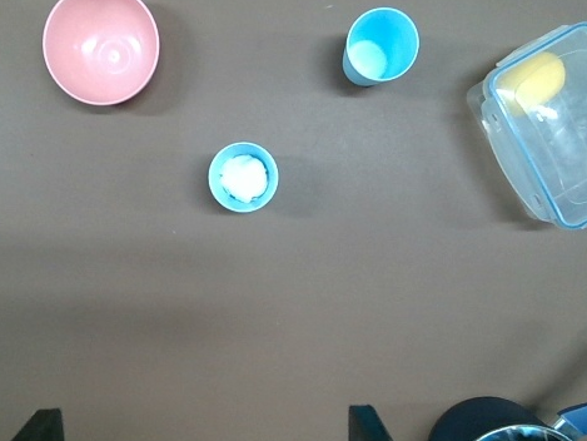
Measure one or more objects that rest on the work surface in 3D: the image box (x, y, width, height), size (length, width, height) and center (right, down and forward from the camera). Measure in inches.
blue cup: [343, 8, 76, 78], [3.1, 3.0, 2.6], [3.6, -7.7, 22.7] in
small blue bowl: [209, 142, 70, 71], [3.1, 3.1, 2.2], [-2.4, -2.1, 22.9] in

